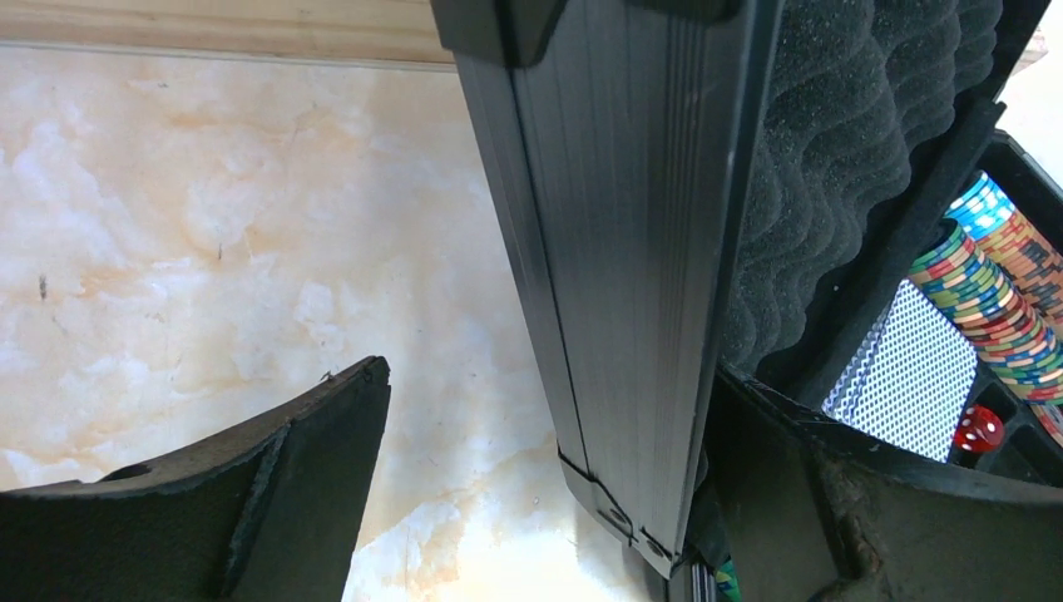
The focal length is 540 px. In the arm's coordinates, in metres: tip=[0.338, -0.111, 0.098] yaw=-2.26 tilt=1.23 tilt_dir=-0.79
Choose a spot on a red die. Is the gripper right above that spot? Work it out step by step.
Red die: pixel (979, 432)
Where the gripper would land: (482, 412)
Gap right in the image ≈ 0.254 m
Gap up in the image ≈ -0.001 m
Image right, in the arm's axes = (cos(yaw), sin(yaw)) = (cos(-2.26), sin(-2.26)) = (-0.636, -0.772)
Image up, in the arm's axes = (-sin(yaw), cos(yaw)) = (0.772, -0.636)
Move = gap right × image right + gap up × image up = 0.254 × (-0.636, -0.772) + (-0.001) × (0.772, -0.636) = (-0.162, -0.195) m
Target = tip + move = (0.338, -0.111) + (-0.162, -0.195) = (0.176, -0.306) m
Length of the move = √((-0.162)² + (-0.195)²) = 0.254 m
Lined up (within 0.02 m)? 0.254 ≥ 0.02, so no
